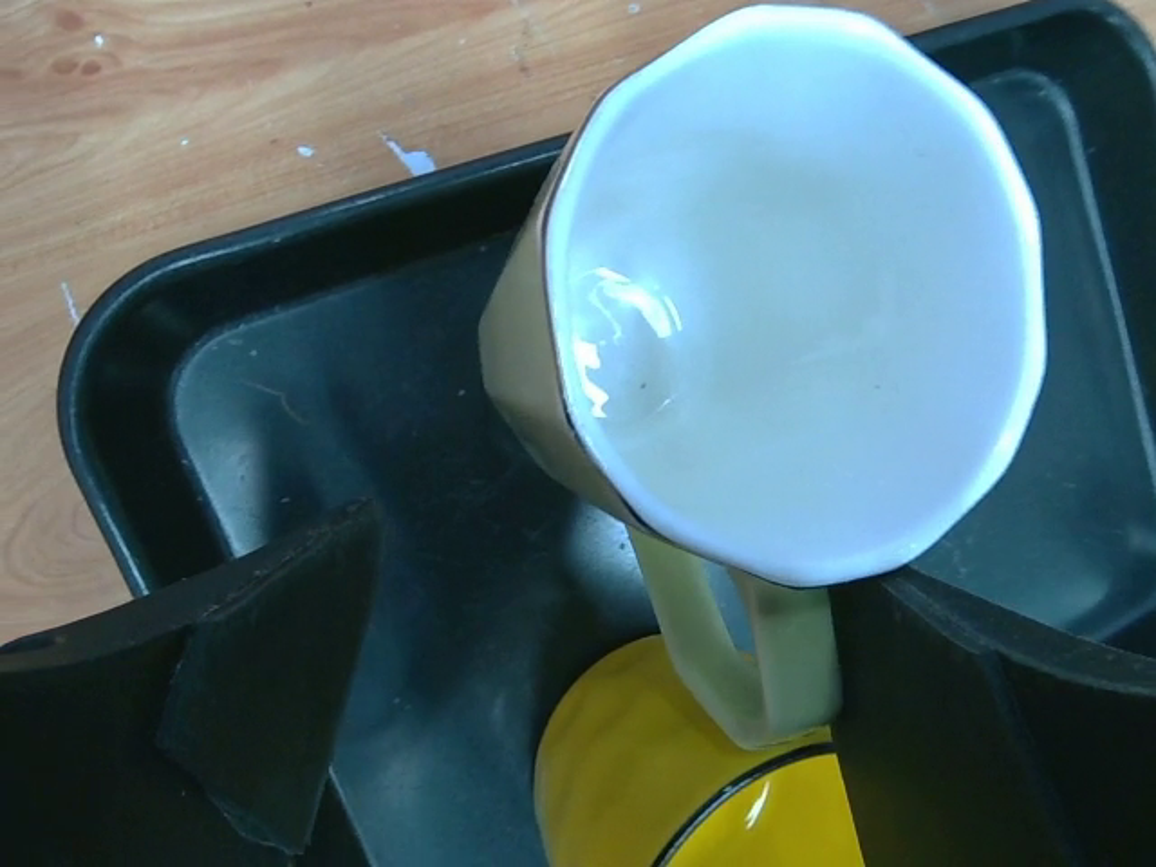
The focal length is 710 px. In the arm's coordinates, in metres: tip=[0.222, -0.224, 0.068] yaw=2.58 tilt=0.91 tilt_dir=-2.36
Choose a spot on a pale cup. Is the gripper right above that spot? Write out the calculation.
Pale cup: pixel (795, 289)
Spot straight below the gripper: (535, 504)
Gap right in the image ≈ 0.027 m
Gap up in the image ≈ 0.045 m
Image right, in the arm's axes = (cos(yaw), sin(yaw)) = (cos(2.58), sin(2.58)) = (-0.846, 0.533)
Image up, in the arm's axes = (-sin(yaw), cos(yaw)) = (-0.533, -0.846)
Move = gap right * image right + gap up * image up = 0.027 * (-0.846, 0.533) + 0.045 * (-0.533, -0.846) = (-0.047, -0.024) m
New position = tip + move = (0.222, -0.224) + (-0.047, -0.024) = (0.175, -0.248) m
Distance to move = sqrt((-0.047)^2 + (-0.024)^2) = 0.053 m
Lined up (within 0.02 m)? 0.053 >= 0.02, so no
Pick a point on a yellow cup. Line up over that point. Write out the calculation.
Yellow cup: pixel (698, 786)
Spot straight below the gripper: (535, 504)
Gap right in the image ≈ 0.017 m
Gap up in the image ≈ -0.046 m
Image right, in the arm's axes = (cos(yaw), sin(yaw)) = (cos(2.58), sin(2.58)) = (-0.846, 0.533)
Image up, in the arm's axes = (-sin(yaw), cos(yaw)) = (-0.533, -0.846)
Move = gap right * image right + gap up * image up = 0.017 * (-0.846, 0.533) + (-0.046) * (-0.533, -0.846) = (0.010, 0.048) m
New position = tip + move = (0.222, -0.224) + (0.010, 0.048) = (0.232, -0.176) m
Distance to move = sqrt(0.010^2 + 0.048^2) = 0.049 m
Lined up to begin with (within 0.02 m)? 0.049 >= 0.02, so no
